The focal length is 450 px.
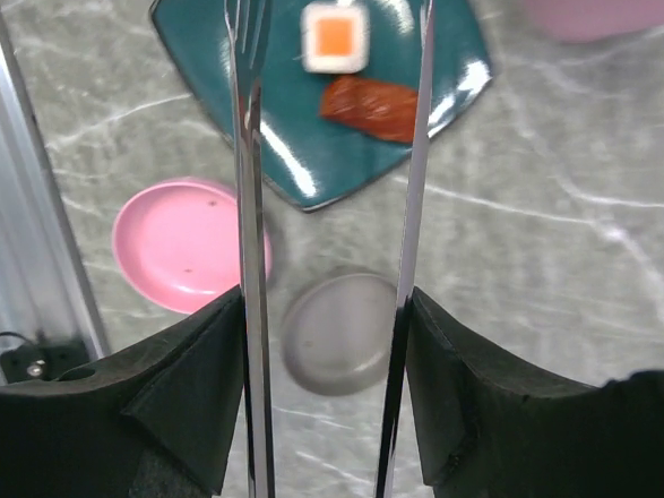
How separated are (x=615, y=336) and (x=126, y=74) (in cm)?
45.6

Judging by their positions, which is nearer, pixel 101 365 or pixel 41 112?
pixel 101 365

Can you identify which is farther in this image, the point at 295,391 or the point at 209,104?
the point at 295,391

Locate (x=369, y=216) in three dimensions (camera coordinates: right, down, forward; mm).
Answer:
(29, -25, 350)

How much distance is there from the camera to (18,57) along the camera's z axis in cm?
30.7

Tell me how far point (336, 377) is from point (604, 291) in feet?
0.796

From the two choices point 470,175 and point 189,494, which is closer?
point 189,494

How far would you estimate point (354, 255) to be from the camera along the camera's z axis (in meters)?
0.361

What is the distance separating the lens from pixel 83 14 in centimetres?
29.9

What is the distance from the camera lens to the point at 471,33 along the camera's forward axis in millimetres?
289

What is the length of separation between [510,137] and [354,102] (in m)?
0.128

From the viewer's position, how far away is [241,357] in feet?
0.439

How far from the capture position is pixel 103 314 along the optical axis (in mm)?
373

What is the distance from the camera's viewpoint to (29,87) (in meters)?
0.314

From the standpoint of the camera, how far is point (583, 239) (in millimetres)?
361

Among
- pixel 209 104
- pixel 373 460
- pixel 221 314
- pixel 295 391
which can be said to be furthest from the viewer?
pixel 373 460

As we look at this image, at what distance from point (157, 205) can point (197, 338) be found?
0.822 feet

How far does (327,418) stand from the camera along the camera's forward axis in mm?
414

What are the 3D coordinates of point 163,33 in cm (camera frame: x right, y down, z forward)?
(-10.8, -13.8, 28.3)

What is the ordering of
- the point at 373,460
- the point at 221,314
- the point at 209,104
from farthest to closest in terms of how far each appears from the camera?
the point at 373,460 > the point at 209,104 > the point at 221,314

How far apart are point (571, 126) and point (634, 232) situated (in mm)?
109

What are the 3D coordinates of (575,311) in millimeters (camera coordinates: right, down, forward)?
(212, 55, 383)

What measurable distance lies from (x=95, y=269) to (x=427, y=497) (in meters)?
0.381
